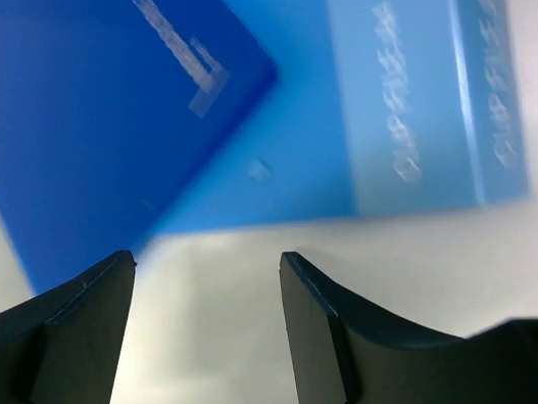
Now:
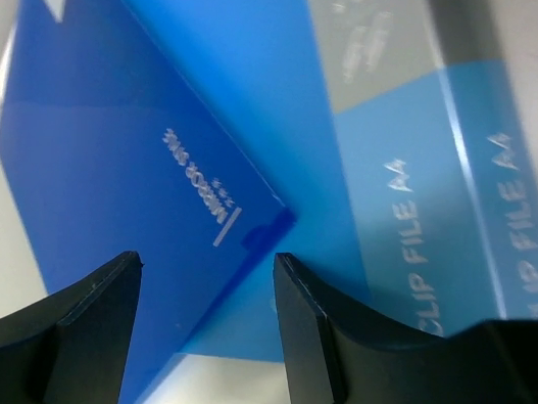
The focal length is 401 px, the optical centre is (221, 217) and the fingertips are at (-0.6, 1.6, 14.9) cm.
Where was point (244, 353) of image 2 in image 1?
[222, 225]
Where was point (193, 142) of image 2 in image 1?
out of view
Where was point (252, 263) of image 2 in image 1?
[231, 129]
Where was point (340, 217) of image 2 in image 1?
[324, 80]
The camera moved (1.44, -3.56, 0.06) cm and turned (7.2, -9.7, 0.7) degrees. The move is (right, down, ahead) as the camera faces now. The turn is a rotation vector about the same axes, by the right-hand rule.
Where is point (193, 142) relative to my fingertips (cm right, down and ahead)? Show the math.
Same point in image 1: out of view, so can't triangulate
Estimated depth ≈ 17.5 cm
Right of the camera = (x - centre x) · depth / focal length = (193 - 221) · 17.5 / 401 = -1.2 cm
Down from the camera = (y - centre y) · depth / focal length = (142 - 217) · 17.5 / 401 = -3.3 cm
Offset = (right, down, depth) - fingertips = (-1.2, -3.3, 17.5) - (-0.6, 1.6, 14.9) = (-0.6, -4.9, 2.6) cm
Would closing now pinch that exact spot? no
